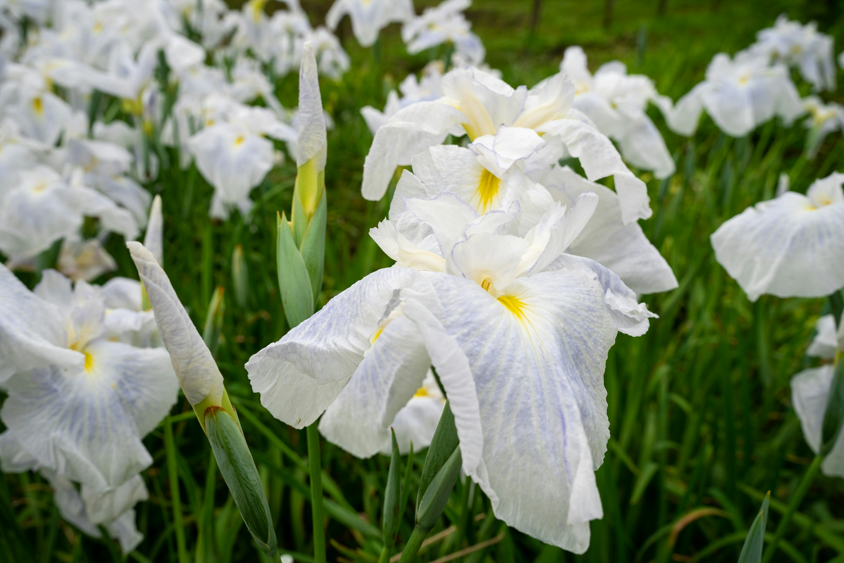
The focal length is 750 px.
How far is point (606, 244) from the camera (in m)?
0.366
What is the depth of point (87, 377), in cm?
38.7
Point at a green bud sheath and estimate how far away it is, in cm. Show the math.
Position in the image: (241, 476)
Edges: (212, 407), (273, 555)
Apparent span = sqrt((273 - 212)**2 + (555 - 407)**2) = 160 px
True span ~ 6.0 cm
Distance = focal length * true span / apparent span = 750 * 6.0 / 160 = 28.1 cm
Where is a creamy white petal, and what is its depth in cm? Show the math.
Position in the image: (537, 395)
Edges: (517, 281), (564, 547)
Apparent span = sqrt((564 - 517)**2 + (547 - 281)**2) = 270 px
True span ~ 9.0 cm
Distance = focal length * true span / apparent span = 750 * 9.0 / 270 = 25.0 cm
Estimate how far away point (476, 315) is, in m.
0.258
